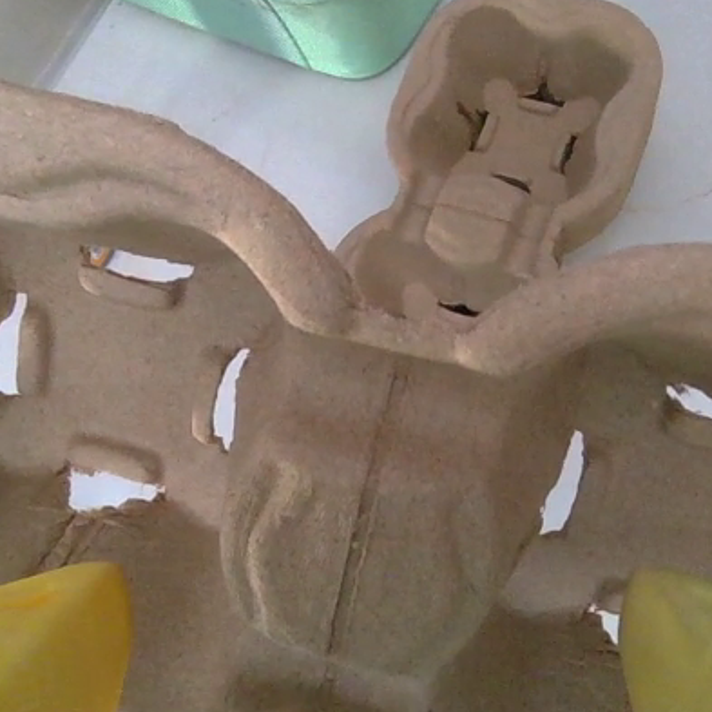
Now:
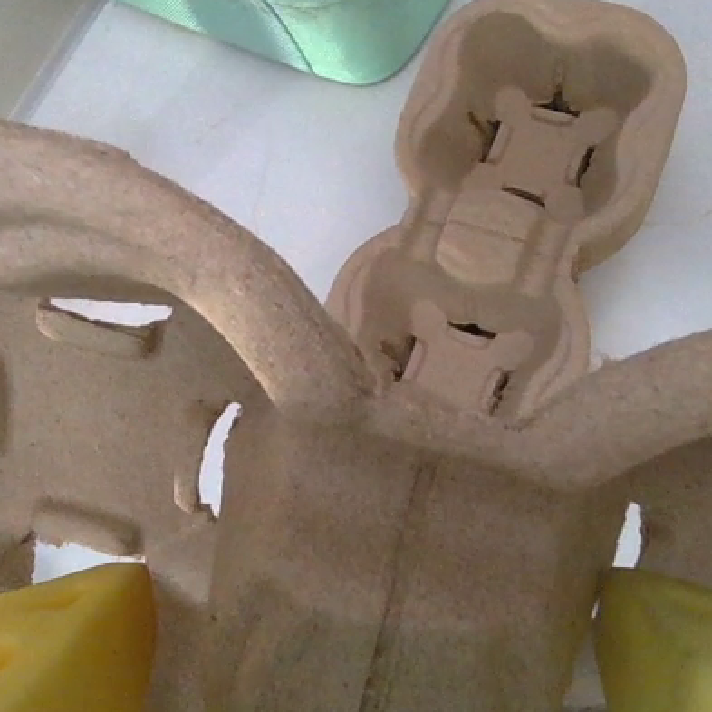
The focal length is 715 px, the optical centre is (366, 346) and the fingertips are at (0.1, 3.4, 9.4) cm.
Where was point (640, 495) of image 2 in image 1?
[582, 423]
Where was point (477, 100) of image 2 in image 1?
[466, 91]
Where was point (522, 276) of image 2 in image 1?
[507, 256]
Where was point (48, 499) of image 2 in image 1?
[82, 435]
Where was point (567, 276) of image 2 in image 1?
[549, 255]
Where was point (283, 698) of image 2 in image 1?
[287, 554]
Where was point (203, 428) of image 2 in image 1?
[218, 370]
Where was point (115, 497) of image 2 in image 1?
[140, 432]
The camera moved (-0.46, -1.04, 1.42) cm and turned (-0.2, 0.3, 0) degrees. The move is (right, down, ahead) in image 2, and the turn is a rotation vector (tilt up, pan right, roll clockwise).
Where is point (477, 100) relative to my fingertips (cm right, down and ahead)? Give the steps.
In image 1: (466, 91)
Lens distortion: small, but the point shifts too little to triangulate reliably
Depth ≈ 31.6 cm
Right of the camera = (x − centre x) × depth / focal length = (477 − 366) × 31.6 / 715 = 4.9 cm
Down from the camera = (y − centre y) × depth / focal length = (100 − 346) × 31.6 / 715 = -10.9 cm
From the fingertips = (right, down, depth) − fingertips = (4.9, -10.9, 31.6) − (0.1, 3.4, 9.4) = (4.8, -14.3, 22.2) cm
Would closing now pinch that exact spot? no
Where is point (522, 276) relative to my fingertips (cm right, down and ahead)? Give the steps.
In image 1: (507, 256)
Lens distortion: small
With the camera's turn undone = (507, 256) rotated by (0.2, -0.3, 0) degrees = (503, 254)
Shift in y = 254 − 276 = -22 px
Pixels from centre = 254 − 346 = -92 px
Depth = (focal length × move down − pixels from centre × move ahead) / shift = (715 × (-1.04) − (-92) × 1.42) / (-22) = (-743.6 − (-130.64)) / (-22) = -612.96 / (-22) = 27.9 cm
Right of the camera = (x − centre x) × depth / focal length = (522 − 366) × 27.9 / 715 = 6.1 cm
Down from the camera = (y − centre y) × depth / focal length = (276 − 346) × 27.9 / 715 = -2.7 cm
From the fingertips = (right, down, depth) − fingertips = (6.1, -2.7, 27.9) − (0.1, 3.4, 9.4) = (6.0, -6.1, 18.5) cm
Would closing now pinch that exact spot? no
